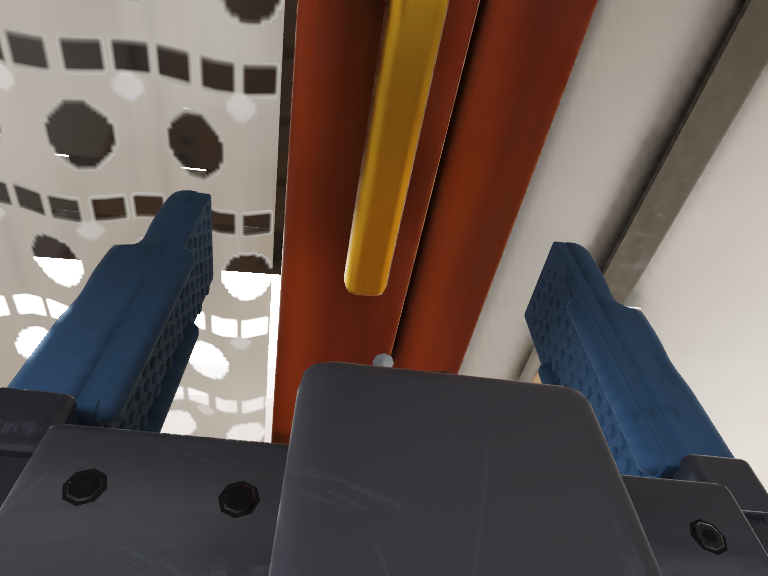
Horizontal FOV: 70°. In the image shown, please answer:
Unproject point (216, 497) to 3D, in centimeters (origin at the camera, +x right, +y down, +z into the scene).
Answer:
(-2.0, 2.5, 6.5)

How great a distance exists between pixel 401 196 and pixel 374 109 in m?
0.033

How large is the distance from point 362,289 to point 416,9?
10.6 cm

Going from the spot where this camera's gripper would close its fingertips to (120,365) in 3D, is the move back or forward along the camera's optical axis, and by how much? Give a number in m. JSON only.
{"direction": "back", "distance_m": 0.065}

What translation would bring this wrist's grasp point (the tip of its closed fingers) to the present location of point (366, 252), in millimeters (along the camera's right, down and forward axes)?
(-6, -5, 53)

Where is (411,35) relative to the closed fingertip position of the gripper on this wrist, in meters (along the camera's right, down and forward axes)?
(0.009, -0.066, 0.003)

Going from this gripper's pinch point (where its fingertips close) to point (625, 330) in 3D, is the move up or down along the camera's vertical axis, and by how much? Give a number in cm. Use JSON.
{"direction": "down", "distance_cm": 1.8}

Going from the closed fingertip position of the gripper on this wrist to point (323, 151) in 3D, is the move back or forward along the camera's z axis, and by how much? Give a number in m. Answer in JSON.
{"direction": "forward", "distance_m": 0.078}

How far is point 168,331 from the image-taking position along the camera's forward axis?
118 millimetres

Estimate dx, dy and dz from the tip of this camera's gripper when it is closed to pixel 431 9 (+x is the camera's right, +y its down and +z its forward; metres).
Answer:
(0.015, -0.072, -0.001)

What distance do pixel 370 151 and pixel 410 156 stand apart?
14 mm

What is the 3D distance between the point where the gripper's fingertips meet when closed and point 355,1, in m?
0.106

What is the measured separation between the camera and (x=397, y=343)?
0.340m

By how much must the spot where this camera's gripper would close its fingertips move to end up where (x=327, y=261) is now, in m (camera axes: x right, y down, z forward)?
(-0.027, -0.005, 0.117)

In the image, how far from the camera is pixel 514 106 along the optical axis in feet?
0.808

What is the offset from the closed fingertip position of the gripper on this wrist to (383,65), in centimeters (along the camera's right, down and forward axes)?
(0.1, -6.0, 1.0)

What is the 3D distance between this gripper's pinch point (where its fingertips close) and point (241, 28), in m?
0.100

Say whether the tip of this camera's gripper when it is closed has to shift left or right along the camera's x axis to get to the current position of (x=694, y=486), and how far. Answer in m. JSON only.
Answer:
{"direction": "right", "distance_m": 0.046}

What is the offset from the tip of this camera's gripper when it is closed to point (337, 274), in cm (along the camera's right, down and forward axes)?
(-2.3, 0.1, 12.3)

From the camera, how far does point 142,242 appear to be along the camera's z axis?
121 millimetres
